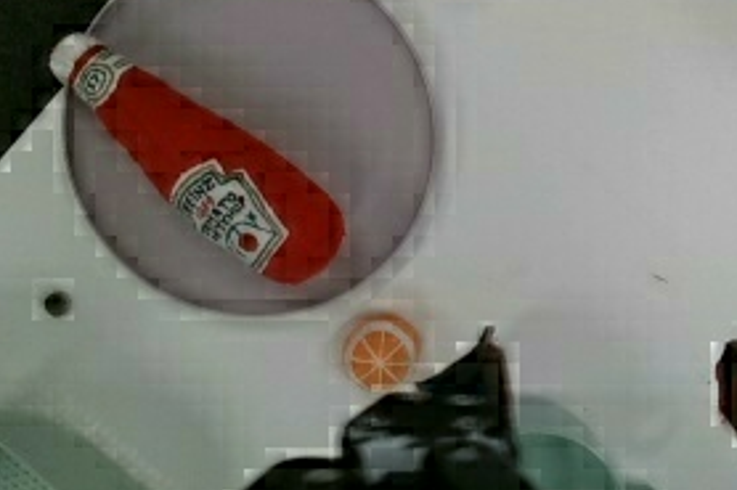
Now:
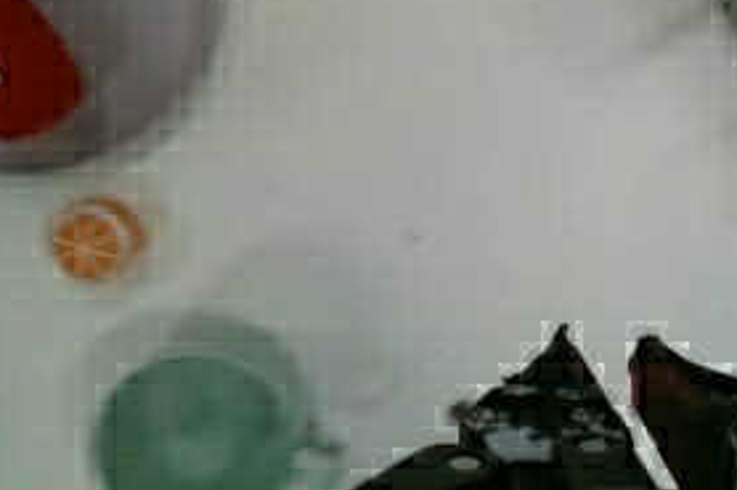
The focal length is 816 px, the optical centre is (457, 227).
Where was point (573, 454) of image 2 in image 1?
on the gripper
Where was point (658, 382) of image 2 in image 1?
on the gripper
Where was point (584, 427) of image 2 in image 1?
on the gripper
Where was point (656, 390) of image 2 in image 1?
on the gripper
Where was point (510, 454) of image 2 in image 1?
on the gripper
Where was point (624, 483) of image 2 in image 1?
on the gripper
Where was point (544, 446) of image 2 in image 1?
on the gripper
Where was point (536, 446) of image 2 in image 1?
on the gripper
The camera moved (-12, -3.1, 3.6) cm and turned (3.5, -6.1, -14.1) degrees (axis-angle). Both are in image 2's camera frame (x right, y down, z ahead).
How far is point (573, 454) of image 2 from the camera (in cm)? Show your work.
Same point in image 1: it moves with the camera, so can't triangulate
Depth by eye ≈ 10.9 cm
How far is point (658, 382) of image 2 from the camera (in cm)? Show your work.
Same point in image 1: it moves with the camera, so can't triangulate
Depth by eye ≈ 16.1 cm
